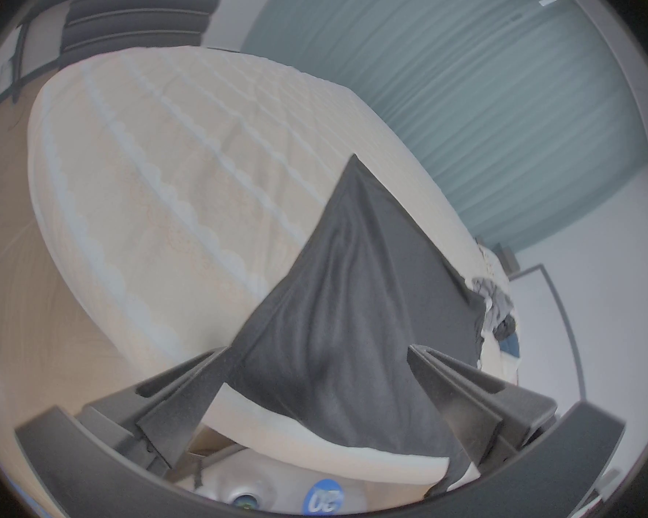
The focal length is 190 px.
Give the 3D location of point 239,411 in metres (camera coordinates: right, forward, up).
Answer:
(-0.061, 0.109, -0.113)

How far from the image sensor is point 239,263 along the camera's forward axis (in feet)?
0.495

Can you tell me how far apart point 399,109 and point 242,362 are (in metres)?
1.739

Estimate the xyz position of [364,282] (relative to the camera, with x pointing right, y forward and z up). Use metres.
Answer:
(0.048, 0.223, -0.028)

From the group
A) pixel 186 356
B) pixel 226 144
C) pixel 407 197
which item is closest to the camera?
pixel 186 356

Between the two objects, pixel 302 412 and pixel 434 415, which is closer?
pixel 302 412

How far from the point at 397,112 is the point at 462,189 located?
2.699 ft

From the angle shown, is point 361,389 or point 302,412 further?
point 361,389

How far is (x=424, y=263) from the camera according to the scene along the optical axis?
0.349 metres

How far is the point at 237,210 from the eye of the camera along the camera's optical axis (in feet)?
0.552

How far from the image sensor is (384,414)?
158 mm

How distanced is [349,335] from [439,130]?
1.669 m

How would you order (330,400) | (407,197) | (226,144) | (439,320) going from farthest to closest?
1. (407,197)
2. (439,320)
3. (226,144)
4. (330,400)

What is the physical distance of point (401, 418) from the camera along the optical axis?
16.8cm

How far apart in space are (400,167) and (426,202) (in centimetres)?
16.0

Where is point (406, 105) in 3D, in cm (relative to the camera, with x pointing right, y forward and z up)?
(63.7, 113.0, 116.7)

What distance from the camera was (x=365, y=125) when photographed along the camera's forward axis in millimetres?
627

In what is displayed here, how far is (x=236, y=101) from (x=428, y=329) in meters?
0.480

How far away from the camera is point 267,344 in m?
0.132

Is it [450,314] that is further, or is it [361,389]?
[450,314]

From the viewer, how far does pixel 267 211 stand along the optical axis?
19.0cm

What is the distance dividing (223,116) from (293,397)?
333 millimetres

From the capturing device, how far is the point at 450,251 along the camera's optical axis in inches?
21.68
